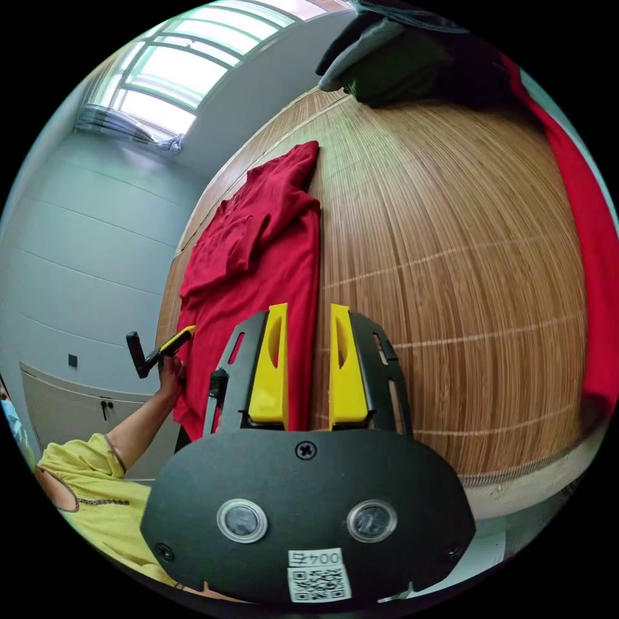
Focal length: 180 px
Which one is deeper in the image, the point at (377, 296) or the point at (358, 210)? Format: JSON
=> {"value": "point at (358, 210)"}
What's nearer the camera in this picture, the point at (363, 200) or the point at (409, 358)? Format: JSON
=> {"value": "point at (409, 358)"}
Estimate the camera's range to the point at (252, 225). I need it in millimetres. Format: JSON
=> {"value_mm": 358}
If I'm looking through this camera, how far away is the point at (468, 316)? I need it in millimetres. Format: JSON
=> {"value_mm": 119}
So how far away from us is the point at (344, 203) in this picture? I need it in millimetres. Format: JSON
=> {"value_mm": 244}
